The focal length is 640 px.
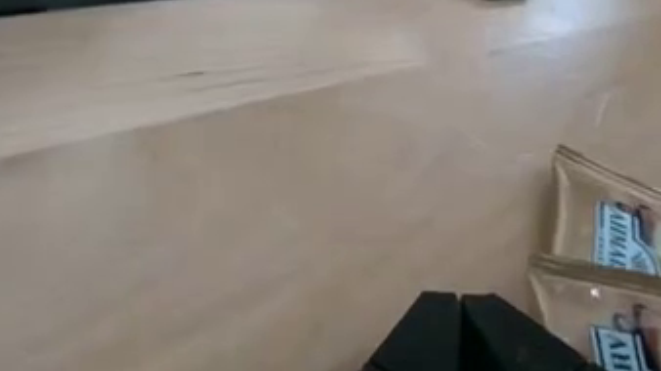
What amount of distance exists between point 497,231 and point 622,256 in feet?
0.101

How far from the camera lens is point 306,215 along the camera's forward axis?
13.8 cm

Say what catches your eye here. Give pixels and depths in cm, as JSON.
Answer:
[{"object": "sachets", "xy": [656, 303], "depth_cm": 13.7}]

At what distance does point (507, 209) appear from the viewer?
0.153m

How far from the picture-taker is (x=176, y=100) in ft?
0.501

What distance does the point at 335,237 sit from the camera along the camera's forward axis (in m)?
0.136

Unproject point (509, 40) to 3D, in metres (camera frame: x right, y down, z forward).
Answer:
(0.061, -0.049, 0.211)

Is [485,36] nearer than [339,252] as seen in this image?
No

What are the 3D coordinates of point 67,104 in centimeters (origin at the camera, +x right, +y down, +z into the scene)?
(-5.6, -1.7, 14.3)

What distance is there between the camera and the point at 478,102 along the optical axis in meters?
0.182

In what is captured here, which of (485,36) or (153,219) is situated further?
(485,36)

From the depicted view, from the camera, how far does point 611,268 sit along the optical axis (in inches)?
5.53

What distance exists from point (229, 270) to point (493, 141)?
84 millimetres

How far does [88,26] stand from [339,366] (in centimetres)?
10.5

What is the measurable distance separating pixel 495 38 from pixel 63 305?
156 mm

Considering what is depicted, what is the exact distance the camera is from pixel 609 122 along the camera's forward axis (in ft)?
0.633

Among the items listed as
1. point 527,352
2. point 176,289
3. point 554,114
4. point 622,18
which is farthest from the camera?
point 622,18

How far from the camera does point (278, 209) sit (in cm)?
13.7
